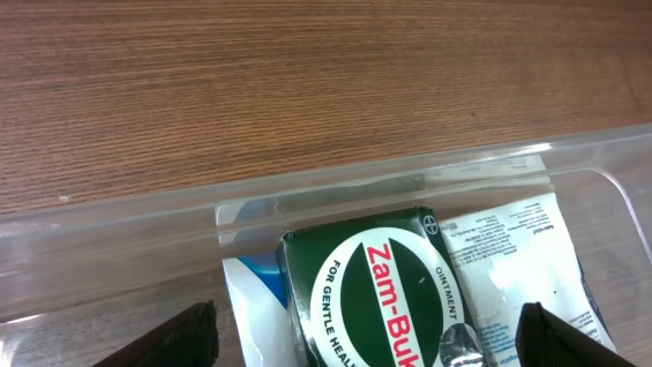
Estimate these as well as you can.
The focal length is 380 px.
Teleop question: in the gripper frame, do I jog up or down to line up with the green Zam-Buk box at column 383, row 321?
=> down
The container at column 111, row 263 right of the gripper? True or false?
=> false
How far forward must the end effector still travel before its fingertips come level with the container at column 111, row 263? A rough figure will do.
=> approximately 61 mm
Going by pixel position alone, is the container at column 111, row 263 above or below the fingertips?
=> above
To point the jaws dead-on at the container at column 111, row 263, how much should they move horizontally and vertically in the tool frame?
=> left by 113 mm / down by 29 mm
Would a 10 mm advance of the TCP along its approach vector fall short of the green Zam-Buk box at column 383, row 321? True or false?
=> true
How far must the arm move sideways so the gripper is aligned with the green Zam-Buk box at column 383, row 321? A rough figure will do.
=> right by 6 mm
